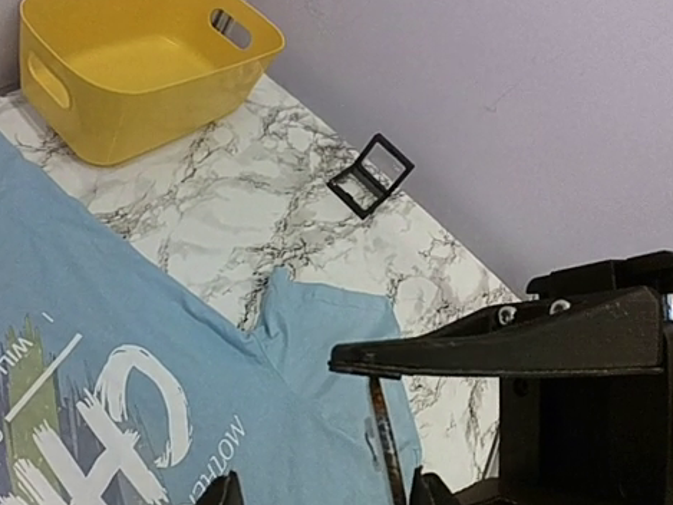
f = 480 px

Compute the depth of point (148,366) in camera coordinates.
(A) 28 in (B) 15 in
B
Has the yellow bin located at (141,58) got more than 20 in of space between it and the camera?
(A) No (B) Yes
B
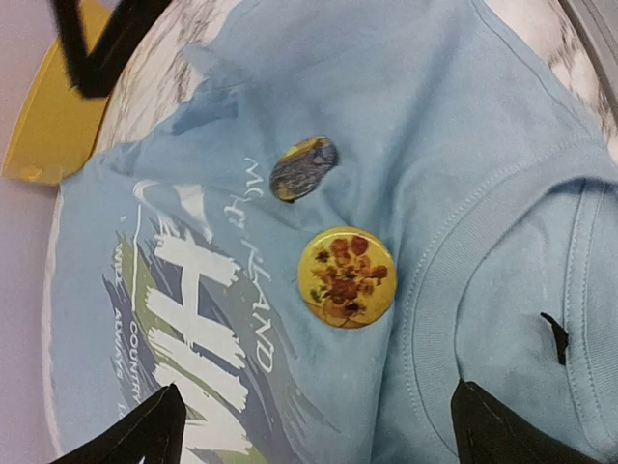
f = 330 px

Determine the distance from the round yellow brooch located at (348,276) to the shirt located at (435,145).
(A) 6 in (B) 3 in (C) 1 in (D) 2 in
B
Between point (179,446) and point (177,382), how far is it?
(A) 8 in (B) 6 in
B
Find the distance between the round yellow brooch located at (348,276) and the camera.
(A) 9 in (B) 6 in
B
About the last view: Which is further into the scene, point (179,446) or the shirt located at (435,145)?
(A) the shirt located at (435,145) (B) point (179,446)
A
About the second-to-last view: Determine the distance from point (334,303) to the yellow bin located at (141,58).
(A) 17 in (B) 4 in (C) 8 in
A
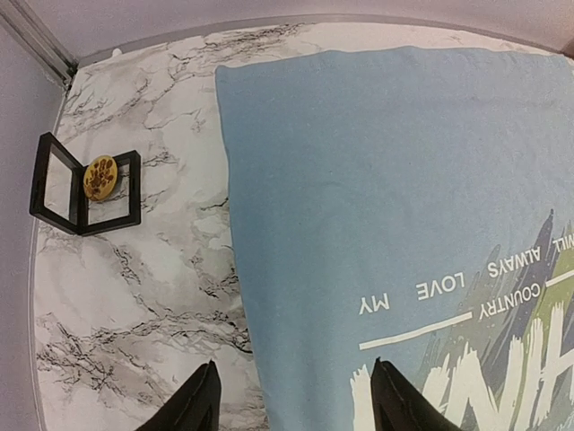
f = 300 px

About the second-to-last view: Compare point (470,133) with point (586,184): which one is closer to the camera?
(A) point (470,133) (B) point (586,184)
B
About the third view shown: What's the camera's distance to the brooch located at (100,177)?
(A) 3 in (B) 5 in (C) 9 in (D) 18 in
C
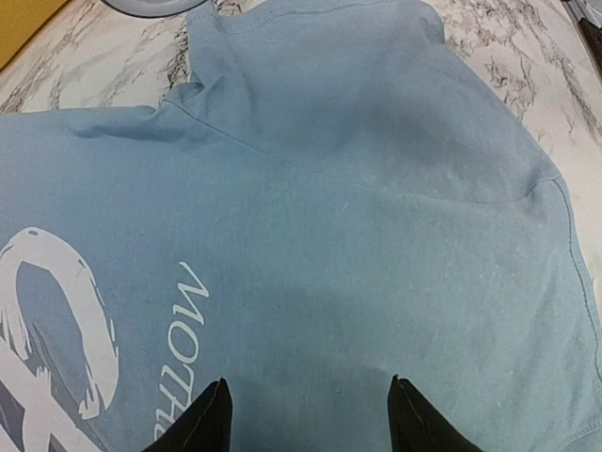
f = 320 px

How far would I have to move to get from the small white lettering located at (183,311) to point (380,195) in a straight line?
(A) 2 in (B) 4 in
B
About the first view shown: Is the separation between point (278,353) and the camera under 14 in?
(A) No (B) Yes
A
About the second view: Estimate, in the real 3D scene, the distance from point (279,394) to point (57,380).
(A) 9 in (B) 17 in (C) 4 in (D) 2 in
B
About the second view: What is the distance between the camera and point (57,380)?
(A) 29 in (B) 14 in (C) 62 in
B
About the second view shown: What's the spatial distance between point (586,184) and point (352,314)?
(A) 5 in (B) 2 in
A
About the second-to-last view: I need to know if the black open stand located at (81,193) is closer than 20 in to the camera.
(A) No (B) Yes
B
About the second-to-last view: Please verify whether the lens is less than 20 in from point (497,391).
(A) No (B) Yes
B
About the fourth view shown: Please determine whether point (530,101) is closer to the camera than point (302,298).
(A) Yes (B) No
B
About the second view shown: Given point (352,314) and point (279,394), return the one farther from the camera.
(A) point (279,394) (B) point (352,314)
A
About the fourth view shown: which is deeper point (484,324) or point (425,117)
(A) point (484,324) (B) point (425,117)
B
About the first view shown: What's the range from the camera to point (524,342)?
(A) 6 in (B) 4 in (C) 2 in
B
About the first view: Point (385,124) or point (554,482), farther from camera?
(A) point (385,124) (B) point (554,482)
A
